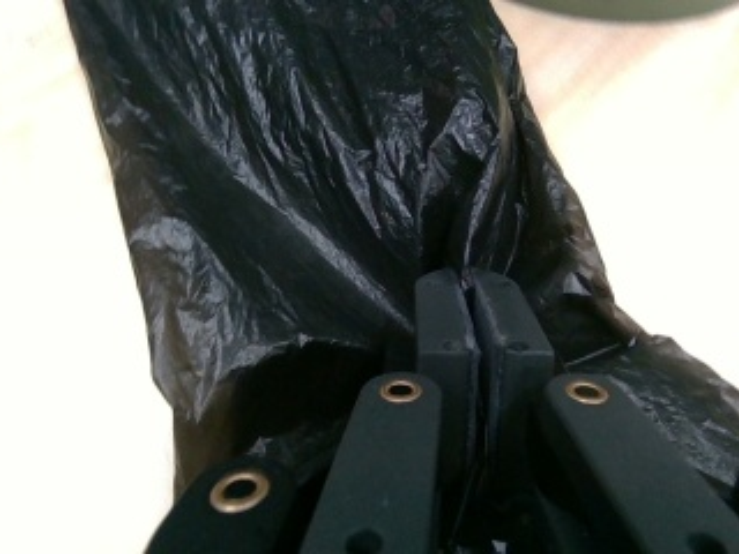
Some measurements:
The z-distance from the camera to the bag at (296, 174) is 11.5 cm.
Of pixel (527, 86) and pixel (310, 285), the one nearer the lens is pixel (310, 285).
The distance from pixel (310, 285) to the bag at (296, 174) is 3.0 cm.
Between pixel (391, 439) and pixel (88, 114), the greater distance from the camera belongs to pixel (88, 114).
